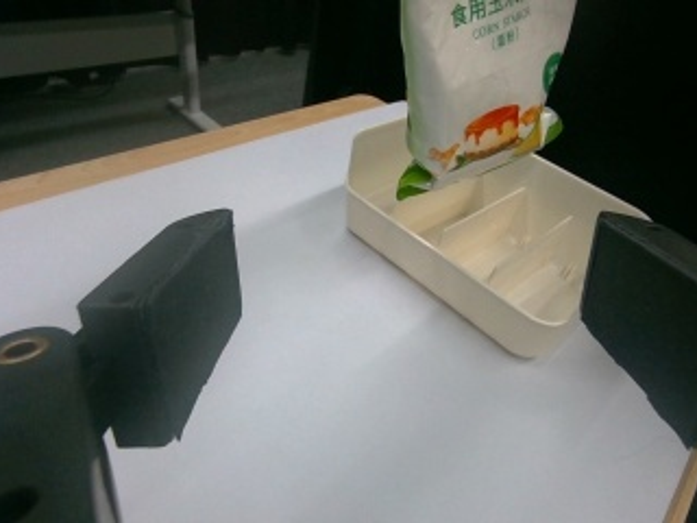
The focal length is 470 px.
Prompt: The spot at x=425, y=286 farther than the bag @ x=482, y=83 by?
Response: 10.4 cm

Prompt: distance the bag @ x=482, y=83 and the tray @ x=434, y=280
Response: 15.5 cm

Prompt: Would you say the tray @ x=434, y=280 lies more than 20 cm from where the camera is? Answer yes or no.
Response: yes

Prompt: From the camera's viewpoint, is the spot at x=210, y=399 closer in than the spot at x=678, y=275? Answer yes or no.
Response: no

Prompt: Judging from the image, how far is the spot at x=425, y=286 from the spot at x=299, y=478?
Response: 18.4 cm

